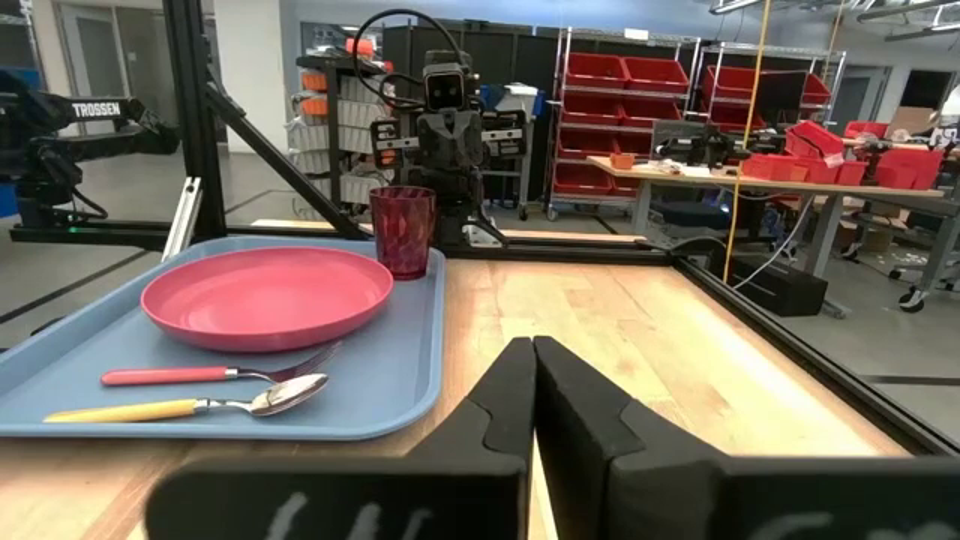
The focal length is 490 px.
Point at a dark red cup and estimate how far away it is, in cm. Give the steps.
Pixel: (401, 203)
Edge pixels: (402, 186), (402, 279)
Size in pixels = 279 - 186 = 93 px
Real size: about 12.4 cm
Depth = focal length * real size / size in pixels = 490 * 12.4 / 93 = 65.3 cm
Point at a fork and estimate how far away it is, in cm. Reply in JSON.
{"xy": [117, 377], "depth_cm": 38.4}
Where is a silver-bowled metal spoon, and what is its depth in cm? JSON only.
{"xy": [291, 392], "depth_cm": 36.4}
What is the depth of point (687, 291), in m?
0.67
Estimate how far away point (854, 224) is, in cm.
379.9
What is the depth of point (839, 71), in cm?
468.5
